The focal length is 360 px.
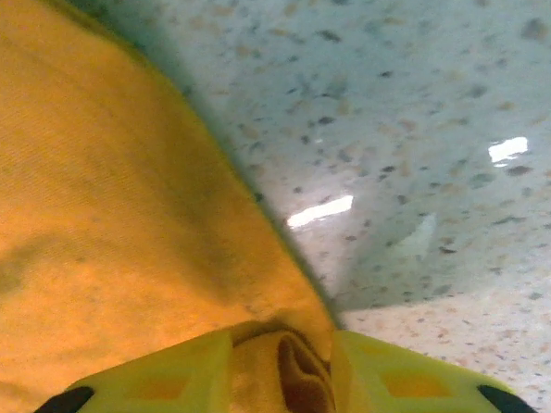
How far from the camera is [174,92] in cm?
6.9

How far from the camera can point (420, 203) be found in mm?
75

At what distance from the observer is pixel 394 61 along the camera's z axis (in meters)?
0.060

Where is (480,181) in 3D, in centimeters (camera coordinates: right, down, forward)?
(4.0, -0.5, 7.0)

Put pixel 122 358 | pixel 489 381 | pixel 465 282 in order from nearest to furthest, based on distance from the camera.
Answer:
pixel 489 381 → pixel 465 282 → pixel 122 358

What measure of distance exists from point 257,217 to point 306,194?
0.040 ft

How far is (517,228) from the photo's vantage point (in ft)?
0.244

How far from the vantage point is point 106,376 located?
6.7cm

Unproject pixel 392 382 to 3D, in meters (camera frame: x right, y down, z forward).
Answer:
(0.023, 0.035, 0.070)

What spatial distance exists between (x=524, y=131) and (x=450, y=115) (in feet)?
0.043

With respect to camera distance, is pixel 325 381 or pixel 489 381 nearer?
pixel 489 381

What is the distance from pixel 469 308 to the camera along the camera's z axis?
3.55 inches

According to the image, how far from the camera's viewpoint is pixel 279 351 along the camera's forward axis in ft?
0.319

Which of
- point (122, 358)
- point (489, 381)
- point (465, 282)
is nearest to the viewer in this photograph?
point (489, 381)

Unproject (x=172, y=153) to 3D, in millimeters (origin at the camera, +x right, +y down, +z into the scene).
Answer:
(-21, -11, 74)

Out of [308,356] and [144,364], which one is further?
[308,356]

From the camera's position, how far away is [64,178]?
0.265ft

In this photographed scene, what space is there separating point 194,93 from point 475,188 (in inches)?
2.28

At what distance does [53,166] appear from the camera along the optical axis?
0.079 metres

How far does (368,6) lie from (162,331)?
99mm

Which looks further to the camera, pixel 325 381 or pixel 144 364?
pixel 325 381

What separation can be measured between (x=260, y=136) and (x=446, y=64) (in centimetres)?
3.5

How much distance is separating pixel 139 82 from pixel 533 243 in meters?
0.086
